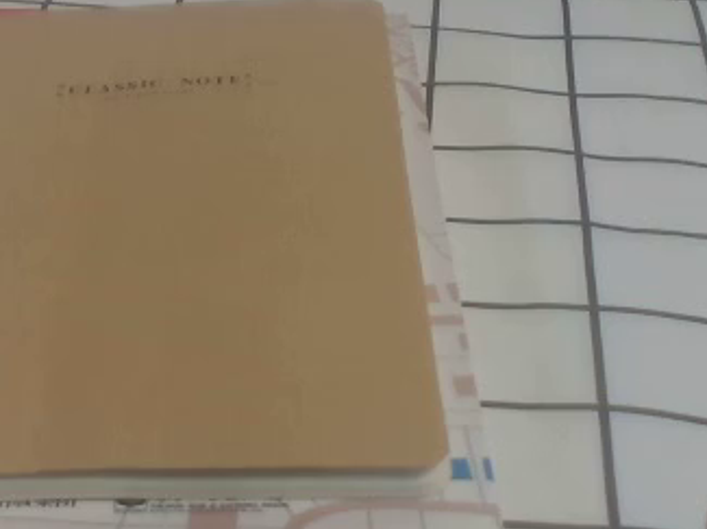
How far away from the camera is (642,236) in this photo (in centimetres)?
38.9

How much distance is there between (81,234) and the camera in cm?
33.6

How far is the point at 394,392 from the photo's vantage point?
29.3 centimetres

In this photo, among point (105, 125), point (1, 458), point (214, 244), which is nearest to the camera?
point (1, 458)

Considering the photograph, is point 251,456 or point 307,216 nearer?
point 251,456

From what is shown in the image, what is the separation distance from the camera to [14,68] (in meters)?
0.41

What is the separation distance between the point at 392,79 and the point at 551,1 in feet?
0.45

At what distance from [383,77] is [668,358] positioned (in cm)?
12.1

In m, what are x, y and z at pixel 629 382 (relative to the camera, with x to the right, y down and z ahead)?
(0.070, 0.030, 0.337)

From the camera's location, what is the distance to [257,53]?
0.41 metres

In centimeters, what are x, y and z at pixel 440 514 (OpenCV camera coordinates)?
(1.8, 5.3, 27.5)

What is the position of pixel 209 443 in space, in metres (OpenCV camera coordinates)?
(-0.031, 0.038, 0.278)

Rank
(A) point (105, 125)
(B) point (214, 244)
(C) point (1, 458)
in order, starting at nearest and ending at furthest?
(C) point (1, 458), (B) point (214, 244), (A) point (105, 125)

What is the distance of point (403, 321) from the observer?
1.023 feet

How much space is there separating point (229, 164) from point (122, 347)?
7.7 cm

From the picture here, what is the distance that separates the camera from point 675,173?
417 mm

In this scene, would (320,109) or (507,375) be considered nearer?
(507,375)

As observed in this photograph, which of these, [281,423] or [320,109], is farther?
[320,109]

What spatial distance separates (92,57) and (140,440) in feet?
0.55

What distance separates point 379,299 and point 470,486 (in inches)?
2.25

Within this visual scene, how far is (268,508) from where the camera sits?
0.27 m

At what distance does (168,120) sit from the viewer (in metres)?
0.38

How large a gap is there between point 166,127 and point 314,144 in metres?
0.04
